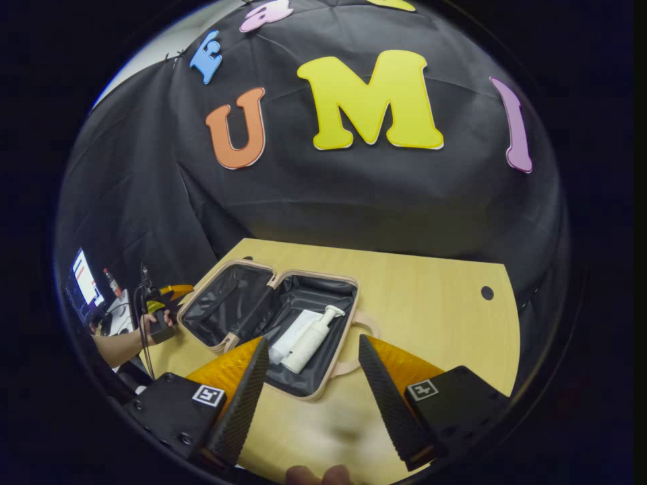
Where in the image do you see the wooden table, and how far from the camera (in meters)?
(418, 303), 0.505 meters

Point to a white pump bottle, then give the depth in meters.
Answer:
(310,338), 0.421 meters

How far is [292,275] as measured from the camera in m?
0.577

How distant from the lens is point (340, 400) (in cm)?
32.3

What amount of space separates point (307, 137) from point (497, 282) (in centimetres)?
73.6

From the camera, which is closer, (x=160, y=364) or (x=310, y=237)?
(x=160, y=364)

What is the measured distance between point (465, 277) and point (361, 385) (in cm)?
43.6

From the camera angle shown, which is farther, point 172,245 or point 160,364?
point 172,245

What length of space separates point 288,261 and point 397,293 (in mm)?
369

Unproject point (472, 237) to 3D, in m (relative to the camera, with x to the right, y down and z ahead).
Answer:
(0.472, -0.031, 0.589)

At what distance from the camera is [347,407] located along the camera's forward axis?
12.10 inches

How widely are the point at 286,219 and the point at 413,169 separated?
1.547ft

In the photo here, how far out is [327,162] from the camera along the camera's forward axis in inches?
24.56

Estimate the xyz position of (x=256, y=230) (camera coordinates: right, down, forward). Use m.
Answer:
(-0.256, -0.059, 0.824)

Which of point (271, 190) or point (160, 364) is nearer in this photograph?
point (160, 364)

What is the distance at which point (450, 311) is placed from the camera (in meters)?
0.458

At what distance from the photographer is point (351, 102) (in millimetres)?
490

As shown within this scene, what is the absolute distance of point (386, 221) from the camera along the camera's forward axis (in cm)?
67.1

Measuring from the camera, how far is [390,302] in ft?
1.728
